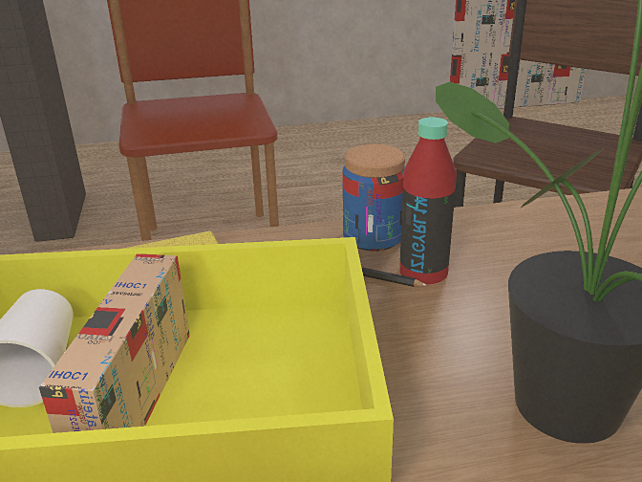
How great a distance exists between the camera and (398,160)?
0.764m

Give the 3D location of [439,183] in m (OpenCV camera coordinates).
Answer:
(0.123, -0.060, 0.679)

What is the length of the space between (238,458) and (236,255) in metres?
0.249

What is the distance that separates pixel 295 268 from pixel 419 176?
0.526 feet

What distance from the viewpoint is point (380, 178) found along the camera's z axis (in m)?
0.758

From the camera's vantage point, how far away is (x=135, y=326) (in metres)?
0.533

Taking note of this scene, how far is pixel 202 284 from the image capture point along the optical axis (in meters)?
0.691

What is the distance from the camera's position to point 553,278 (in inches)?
20.95

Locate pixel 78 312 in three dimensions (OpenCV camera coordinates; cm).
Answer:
(-24.9, 7.3, 69.9)

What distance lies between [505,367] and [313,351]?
0.184 metres

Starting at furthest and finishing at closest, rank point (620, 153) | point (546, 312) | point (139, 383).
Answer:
point (139, 383)
point (546, 312)
point (620, 153)

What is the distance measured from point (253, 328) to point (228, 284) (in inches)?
2.14

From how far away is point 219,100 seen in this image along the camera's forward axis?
7.112ft

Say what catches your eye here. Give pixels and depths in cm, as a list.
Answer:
- jar (373,196): 76.4 cm
- cup (16,363): 61.9 cm
- box (121,352): 51.0 cm
- bottle (428,206): 69.2 cm

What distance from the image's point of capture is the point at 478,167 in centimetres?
168.3

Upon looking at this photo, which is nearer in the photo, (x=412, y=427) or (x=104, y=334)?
(x=104, y=334)

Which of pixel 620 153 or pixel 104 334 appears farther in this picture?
pixel 104 334

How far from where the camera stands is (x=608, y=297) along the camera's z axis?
50.7 centimetres
